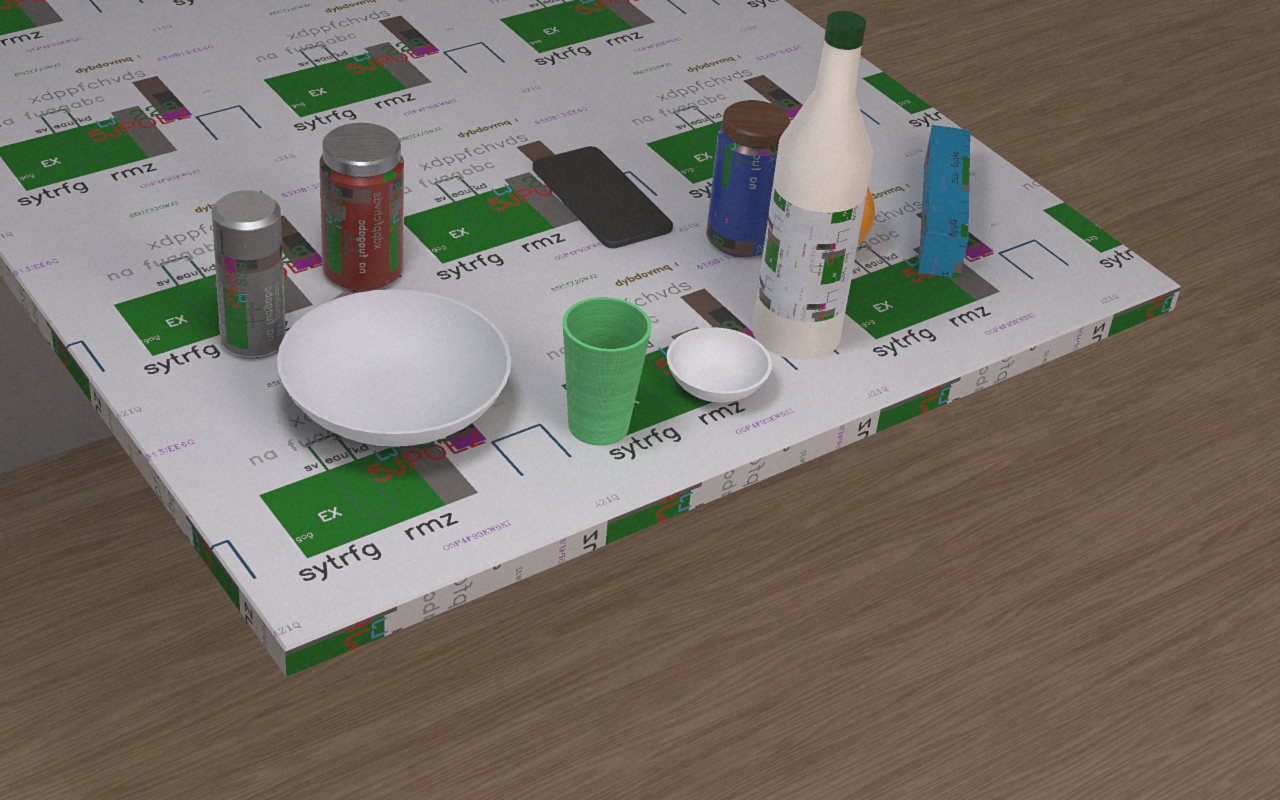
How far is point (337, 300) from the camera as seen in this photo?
1.635 m

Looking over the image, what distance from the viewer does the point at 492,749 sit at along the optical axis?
7.326 ft

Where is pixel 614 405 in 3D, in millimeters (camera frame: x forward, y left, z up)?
(1563, 20, -4)

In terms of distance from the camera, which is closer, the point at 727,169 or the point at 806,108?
the point at 806,108

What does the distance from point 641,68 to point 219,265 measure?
0.615 m

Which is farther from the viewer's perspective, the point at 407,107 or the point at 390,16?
the point at 390,16

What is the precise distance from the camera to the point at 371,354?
1.645m

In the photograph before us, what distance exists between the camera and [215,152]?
73.66 inches

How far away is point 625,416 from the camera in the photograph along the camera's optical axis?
5.189 feet

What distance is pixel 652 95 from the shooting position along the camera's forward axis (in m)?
2.012

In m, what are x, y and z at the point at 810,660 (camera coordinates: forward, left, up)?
(2.376, -0.201, -0.307)

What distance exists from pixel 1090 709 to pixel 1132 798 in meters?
0.133

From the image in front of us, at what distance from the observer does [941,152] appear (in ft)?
6.187

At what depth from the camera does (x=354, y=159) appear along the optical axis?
164.2cm

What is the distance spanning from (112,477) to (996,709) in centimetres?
112.3

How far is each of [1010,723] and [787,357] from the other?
2.645ft

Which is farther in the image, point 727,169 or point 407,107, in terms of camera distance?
point 407,107
